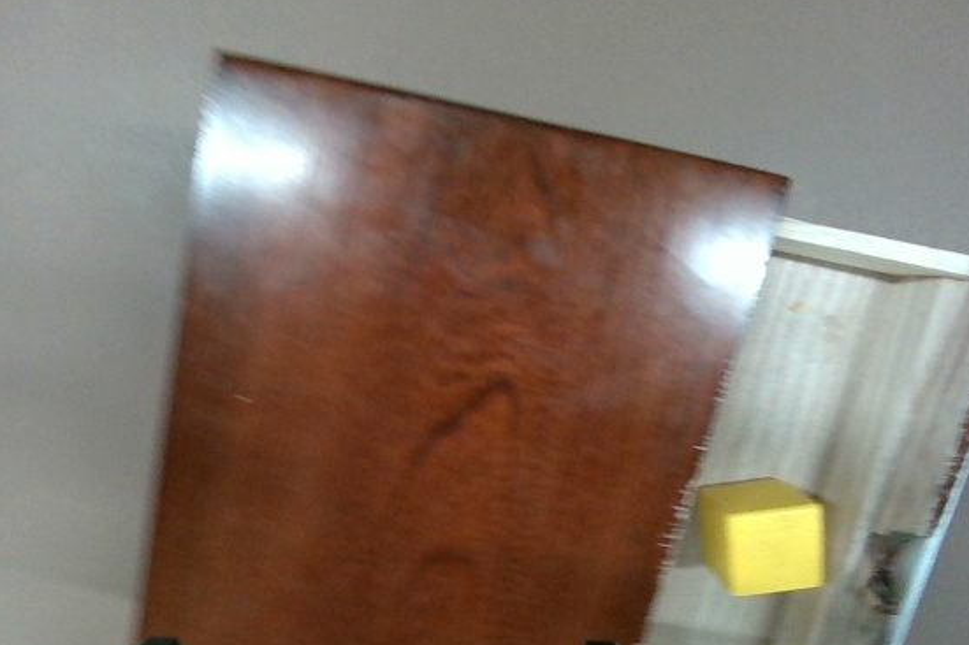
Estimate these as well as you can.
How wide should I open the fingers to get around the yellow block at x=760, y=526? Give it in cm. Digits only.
6.5
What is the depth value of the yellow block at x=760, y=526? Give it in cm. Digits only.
36.4
